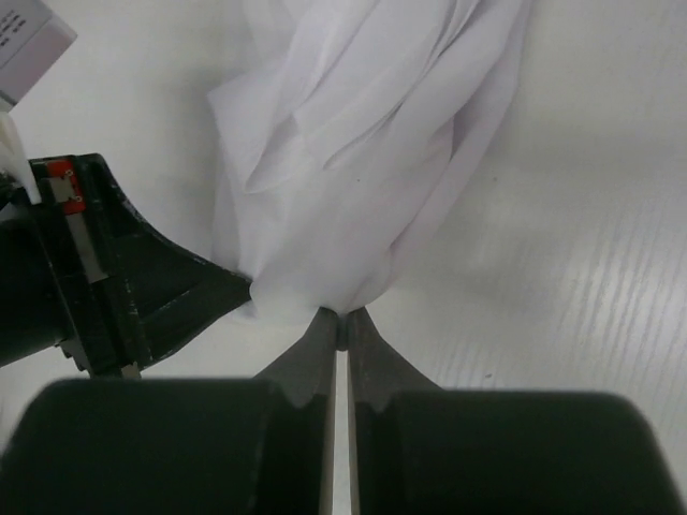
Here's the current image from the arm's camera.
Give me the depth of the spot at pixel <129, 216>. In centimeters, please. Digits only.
18.8
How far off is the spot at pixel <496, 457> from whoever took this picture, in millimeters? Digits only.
30
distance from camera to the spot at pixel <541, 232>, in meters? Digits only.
0.215
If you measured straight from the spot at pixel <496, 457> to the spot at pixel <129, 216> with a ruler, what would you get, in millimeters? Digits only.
196
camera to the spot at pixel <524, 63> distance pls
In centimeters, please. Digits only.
20.9
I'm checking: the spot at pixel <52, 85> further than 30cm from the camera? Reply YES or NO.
YES.
